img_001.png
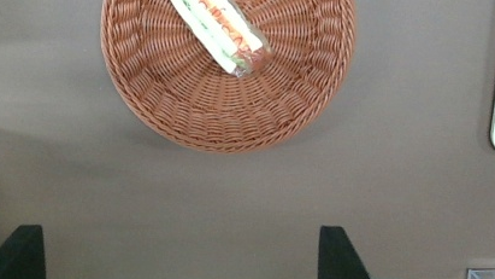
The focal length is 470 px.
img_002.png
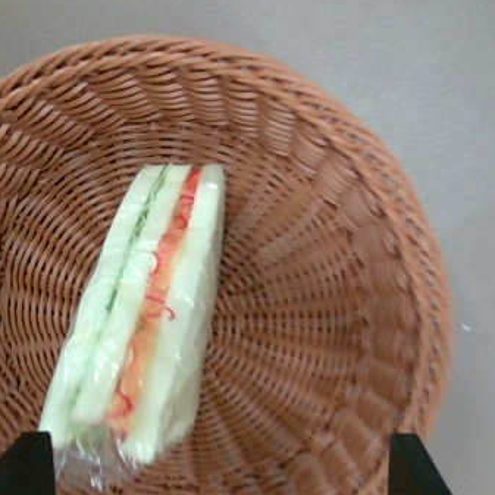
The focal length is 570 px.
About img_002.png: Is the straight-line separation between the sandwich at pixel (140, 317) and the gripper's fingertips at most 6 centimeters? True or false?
False

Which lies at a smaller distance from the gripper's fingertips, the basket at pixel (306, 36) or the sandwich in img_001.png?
The sandwich

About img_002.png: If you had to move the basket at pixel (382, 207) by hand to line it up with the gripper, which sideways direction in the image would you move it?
Left

